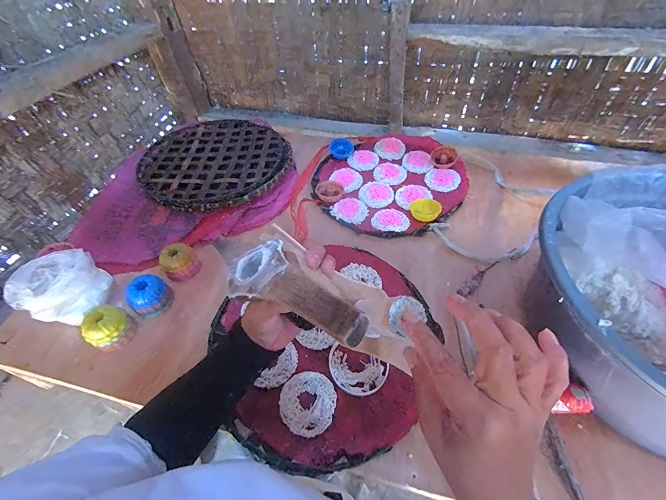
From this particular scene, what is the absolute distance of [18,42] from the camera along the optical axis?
68.2 centimetres

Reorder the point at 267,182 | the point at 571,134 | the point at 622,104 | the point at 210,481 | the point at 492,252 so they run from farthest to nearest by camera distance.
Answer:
1. the point at 571,134
2. the point at 622,104
3. the point at 267,182
4. the point at 492,252
5. the point at 210,481

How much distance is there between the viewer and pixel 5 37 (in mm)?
658

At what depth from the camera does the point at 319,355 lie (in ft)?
1.592

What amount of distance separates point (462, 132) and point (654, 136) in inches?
18.88

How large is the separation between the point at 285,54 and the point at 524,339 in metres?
1.011

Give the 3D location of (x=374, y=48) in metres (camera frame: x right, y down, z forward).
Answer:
(0.120, -0.577, 0.887)

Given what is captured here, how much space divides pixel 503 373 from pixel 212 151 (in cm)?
77.3

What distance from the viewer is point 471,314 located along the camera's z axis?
211 mm

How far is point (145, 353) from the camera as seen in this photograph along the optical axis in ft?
1.666

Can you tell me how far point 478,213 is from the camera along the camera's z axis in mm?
682

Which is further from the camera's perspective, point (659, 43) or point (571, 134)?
point (571, 134)

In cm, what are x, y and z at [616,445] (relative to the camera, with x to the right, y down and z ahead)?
(36.5, 25.2, 41.8)

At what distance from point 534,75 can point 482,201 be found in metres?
0.429

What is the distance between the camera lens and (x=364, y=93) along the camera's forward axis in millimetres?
975

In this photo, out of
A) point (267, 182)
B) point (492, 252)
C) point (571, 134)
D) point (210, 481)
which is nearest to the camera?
point (210, 481)

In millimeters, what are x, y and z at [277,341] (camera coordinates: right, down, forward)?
(-61, 101, 352)

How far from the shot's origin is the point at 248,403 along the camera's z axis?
0.458 meters

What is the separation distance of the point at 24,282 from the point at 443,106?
1063mm

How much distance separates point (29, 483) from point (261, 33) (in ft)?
3.445

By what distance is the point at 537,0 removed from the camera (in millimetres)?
740

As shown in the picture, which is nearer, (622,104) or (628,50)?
(628,50)

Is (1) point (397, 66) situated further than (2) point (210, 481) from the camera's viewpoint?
Yes
